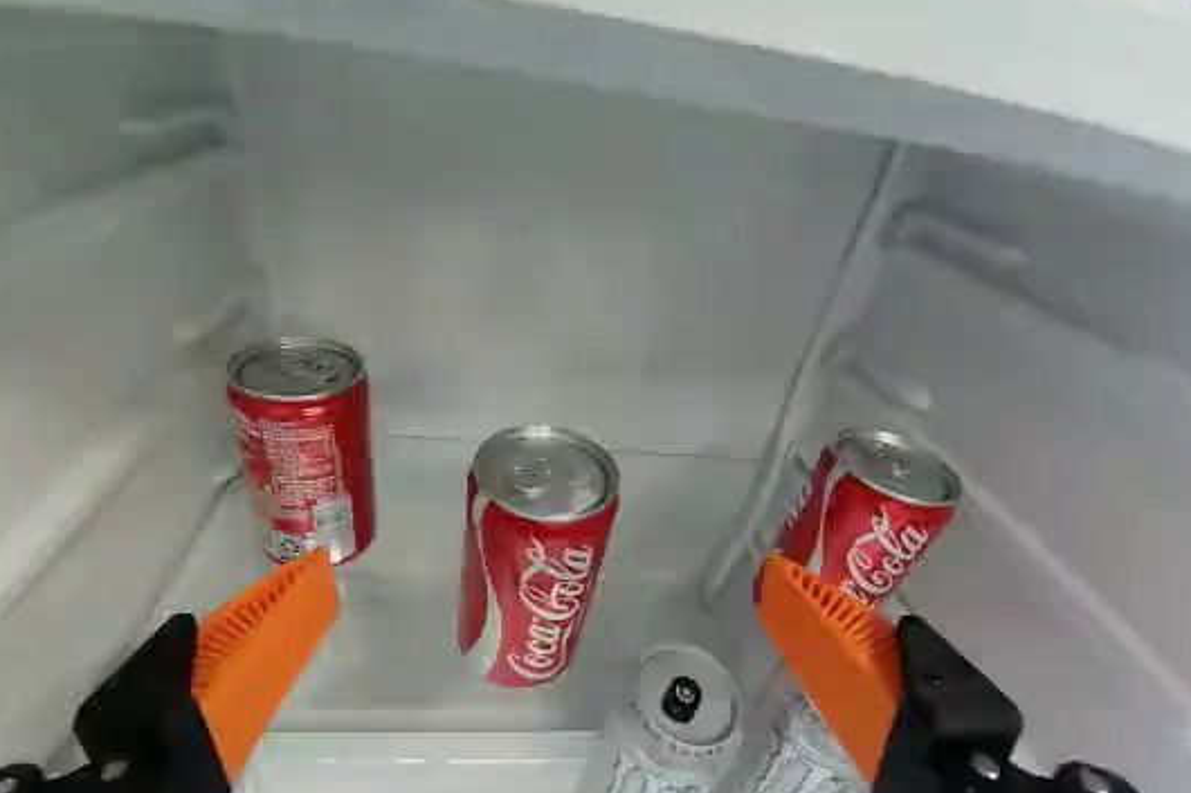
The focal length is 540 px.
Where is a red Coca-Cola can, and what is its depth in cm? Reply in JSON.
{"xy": [540, 479], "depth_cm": 19.3}
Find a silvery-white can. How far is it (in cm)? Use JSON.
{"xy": [670, 742], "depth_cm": 24.3}
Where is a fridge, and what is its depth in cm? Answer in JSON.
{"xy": [699, 176], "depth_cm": 31.7}
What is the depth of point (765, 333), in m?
0.37
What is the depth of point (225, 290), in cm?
28.1
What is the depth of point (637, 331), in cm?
36.5
